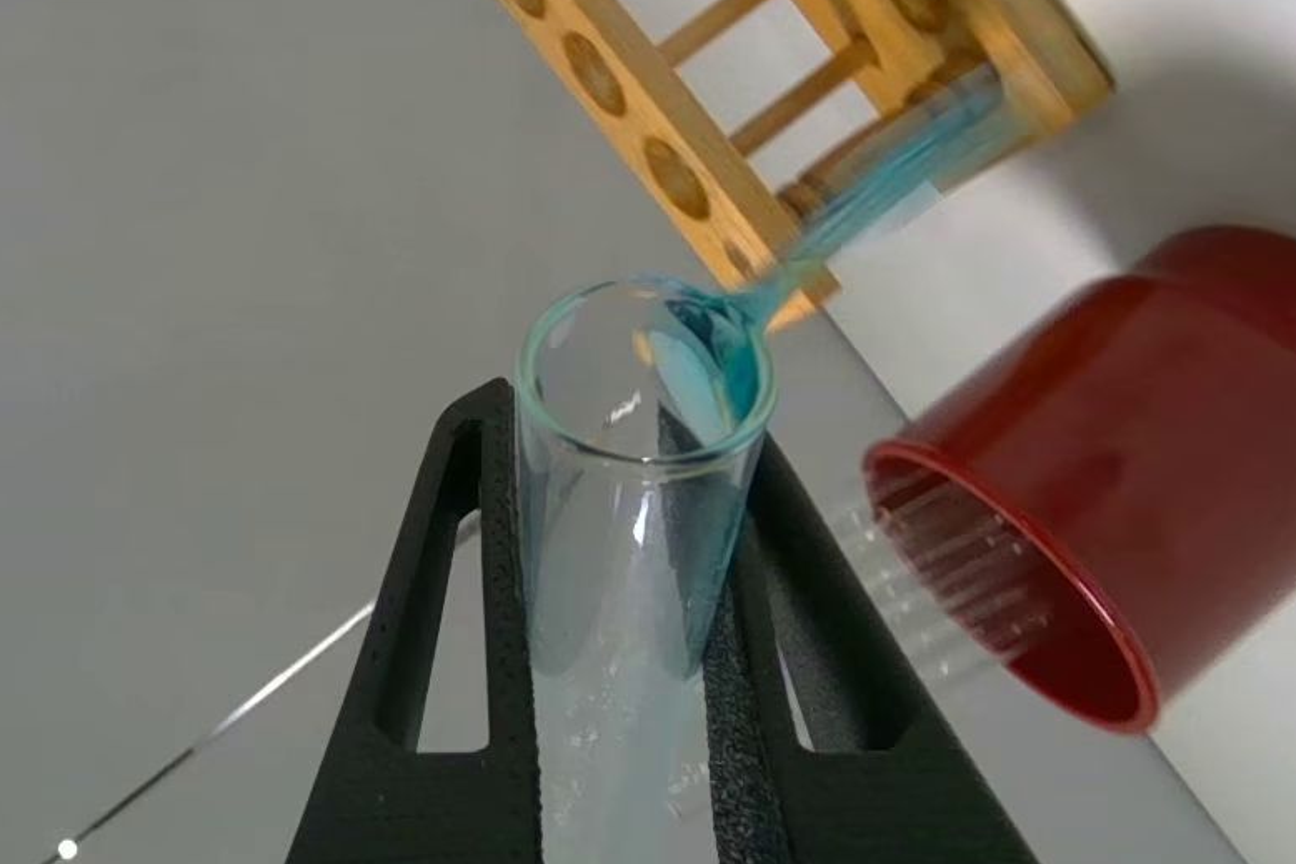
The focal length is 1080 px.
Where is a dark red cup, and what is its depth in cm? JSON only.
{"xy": [1183, 432], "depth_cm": 20.6}
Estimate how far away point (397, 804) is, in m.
0.078
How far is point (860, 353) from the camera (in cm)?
45.0
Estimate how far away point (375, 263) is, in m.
0.440
